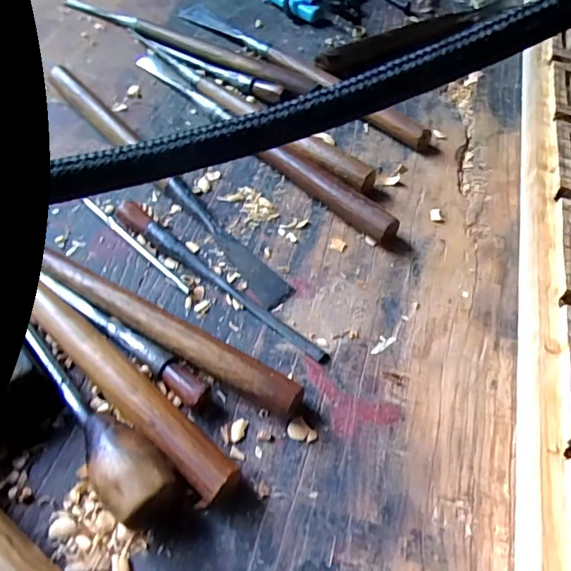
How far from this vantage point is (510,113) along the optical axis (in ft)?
1.31

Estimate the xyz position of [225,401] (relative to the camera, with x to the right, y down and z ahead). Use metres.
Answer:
(-0.029, 0.057, 0.245)

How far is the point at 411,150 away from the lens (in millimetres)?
363

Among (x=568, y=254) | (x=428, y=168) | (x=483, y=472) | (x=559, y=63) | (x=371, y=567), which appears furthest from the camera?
(x=559, y=63)

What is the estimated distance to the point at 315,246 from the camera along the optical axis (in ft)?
1.00

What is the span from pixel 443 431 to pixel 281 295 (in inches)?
4.28

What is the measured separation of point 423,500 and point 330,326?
95 millimetres

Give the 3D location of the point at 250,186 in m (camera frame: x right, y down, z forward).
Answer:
(-0.023, -0.066, 0.334)

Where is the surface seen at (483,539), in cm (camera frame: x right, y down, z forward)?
(8.4, 10.8, 21.4)

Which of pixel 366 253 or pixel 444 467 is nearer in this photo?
pixel 444 467

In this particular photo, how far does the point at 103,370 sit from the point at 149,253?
84 millimetres

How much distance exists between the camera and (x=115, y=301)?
0.26 metres

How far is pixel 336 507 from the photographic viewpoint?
0.22 meters

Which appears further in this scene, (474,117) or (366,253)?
(474,117)

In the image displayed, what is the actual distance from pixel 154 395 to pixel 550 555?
173 mm

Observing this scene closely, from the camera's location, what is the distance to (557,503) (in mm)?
203

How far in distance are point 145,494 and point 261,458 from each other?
0.06 m

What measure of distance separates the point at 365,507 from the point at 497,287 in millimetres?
151

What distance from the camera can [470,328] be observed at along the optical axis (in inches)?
10.89

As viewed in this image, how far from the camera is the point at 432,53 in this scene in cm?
44.8

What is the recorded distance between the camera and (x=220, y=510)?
0.22m

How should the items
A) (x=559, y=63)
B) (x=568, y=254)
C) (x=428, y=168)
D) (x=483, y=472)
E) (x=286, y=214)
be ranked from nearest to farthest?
(x=483, y=472) → (x=568, y=254) → (x=286, y=214) → (x=428, y=168) → (x=559, y=63)

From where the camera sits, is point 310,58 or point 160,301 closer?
point 160,301
